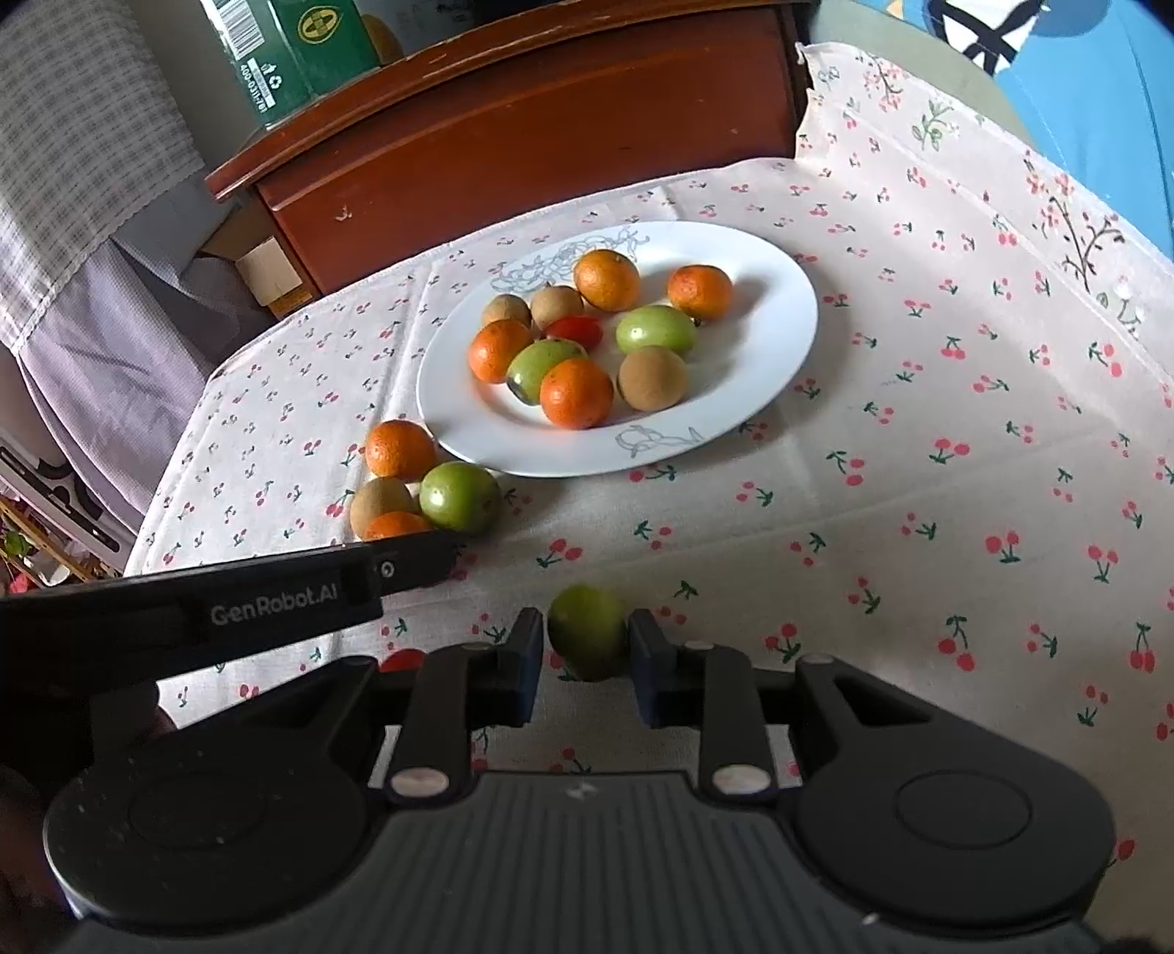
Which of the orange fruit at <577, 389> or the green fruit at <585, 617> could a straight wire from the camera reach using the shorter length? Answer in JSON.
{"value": "the green fruit"}
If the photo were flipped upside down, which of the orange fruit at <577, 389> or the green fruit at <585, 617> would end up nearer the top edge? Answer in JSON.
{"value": "the green fruit"}
